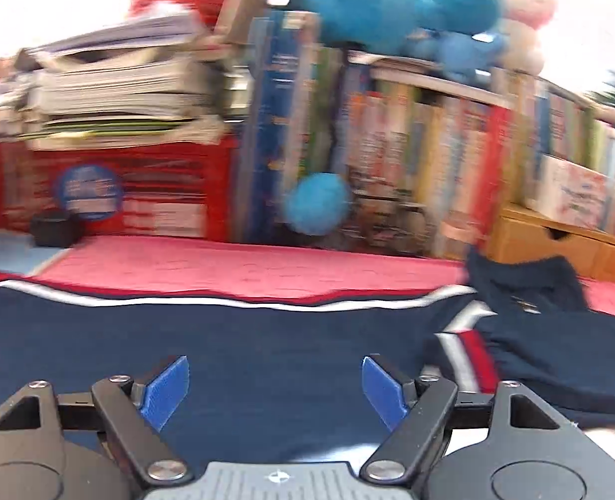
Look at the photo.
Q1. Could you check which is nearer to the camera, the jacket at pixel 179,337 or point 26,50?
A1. jacket at pixel 179,337

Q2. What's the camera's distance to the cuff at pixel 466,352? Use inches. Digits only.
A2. 10.6

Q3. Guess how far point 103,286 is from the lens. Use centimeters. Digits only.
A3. 32.7

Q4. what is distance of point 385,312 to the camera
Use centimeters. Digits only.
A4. 33.6

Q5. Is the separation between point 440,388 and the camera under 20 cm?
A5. Yes

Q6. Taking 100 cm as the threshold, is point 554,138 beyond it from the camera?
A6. No

